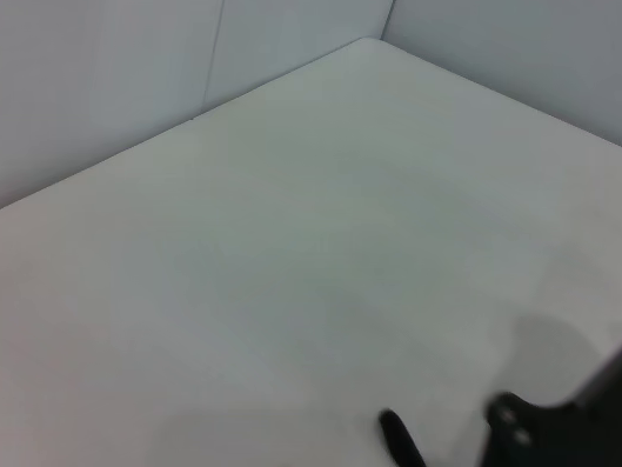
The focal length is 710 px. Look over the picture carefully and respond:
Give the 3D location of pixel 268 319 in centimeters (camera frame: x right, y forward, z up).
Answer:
(-2.7, 46.4, -5.6)

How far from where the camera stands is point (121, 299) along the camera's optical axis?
0.442m

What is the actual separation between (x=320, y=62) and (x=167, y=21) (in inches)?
12.07

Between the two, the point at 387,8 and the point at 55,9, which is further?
the point at 387,8

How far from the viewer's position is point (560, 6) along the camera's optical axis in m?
0.819

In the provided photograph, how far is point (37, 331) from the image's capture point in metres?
0.405

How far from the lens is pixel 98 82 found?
50.4cm

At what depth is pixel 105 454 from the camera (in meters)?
0.358

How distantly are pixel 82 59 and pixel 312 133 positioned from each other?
254 mm

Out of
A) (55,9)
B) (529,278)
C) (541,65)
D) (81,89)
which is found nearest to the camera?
(55,9)

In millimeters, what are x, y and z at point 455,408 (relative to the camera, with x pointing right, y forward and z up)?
(89, 448, -108)

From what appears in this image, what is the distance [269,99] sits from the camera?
71.0cm

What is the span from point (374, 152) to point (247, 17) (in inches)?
6.73

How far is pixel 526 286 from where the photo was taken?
0.573 metres

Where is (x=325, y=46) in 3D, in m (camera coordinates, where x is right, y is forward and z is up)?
(0.016, 0.810, 0.212)

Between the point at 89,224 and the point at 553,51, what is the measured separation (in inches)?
23.61

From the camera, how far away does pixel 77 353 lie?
1.316 feet

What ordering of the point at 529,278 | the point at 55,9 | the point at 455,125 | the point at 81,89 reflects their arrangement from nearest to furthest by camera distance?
1. the point at 55,9
2. the point at 81,89
3. the point at 529,278
4. the point at 455,125

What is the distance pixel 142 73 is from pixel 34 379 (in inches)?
10.11

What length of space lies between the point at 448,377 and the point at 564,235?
249 millimetres

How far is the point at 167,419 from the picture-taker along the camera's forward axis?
384 millimetres

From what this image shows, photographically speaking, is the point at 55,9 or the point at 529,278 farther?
the point at 529,278

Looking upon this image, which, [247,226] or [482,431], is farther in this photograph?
[247,226]
